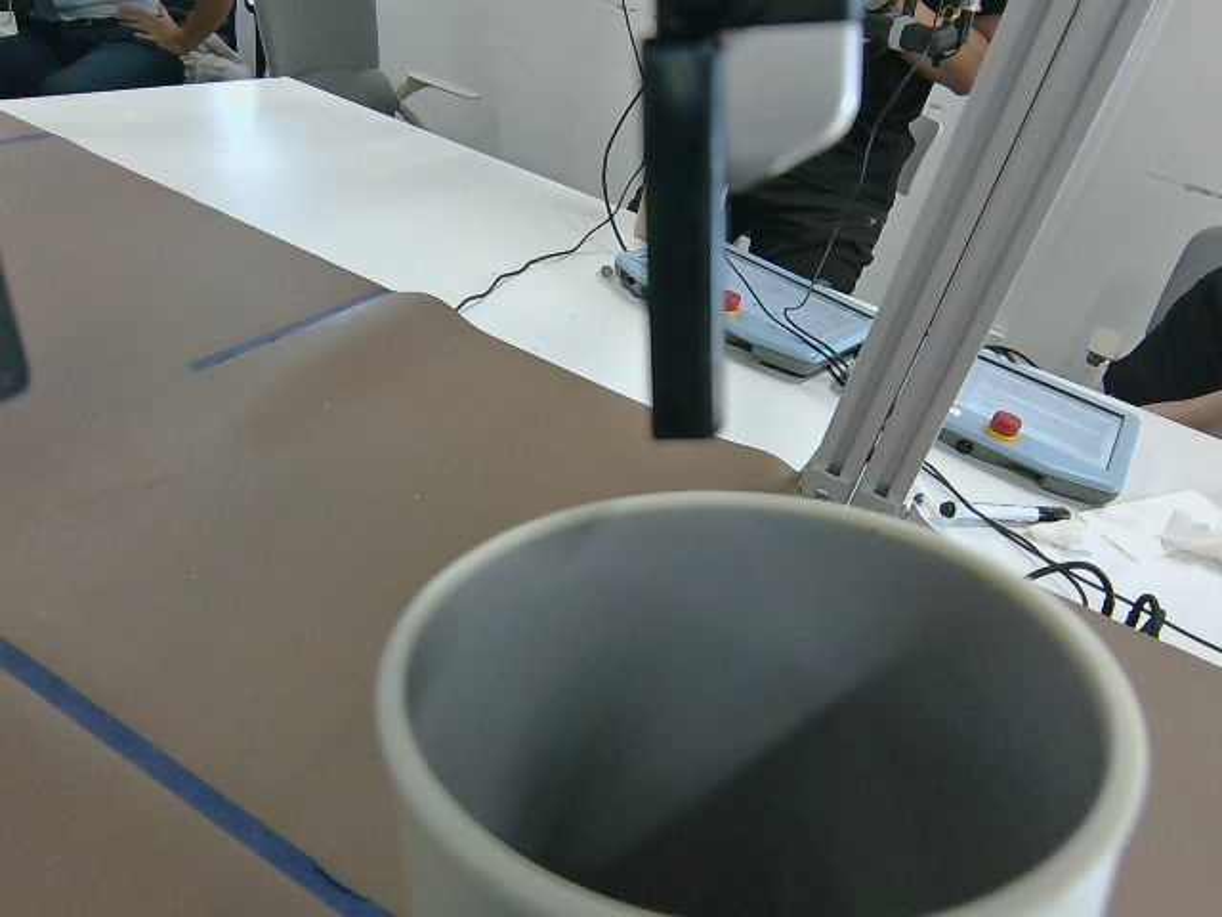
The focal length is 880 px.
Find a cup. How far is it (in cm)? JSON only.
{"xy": [711, 705], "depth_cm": 14.8}
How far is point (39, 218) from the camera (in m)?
0.695
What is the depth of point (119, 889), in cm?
29.8
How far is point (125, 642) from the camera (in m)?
0.382
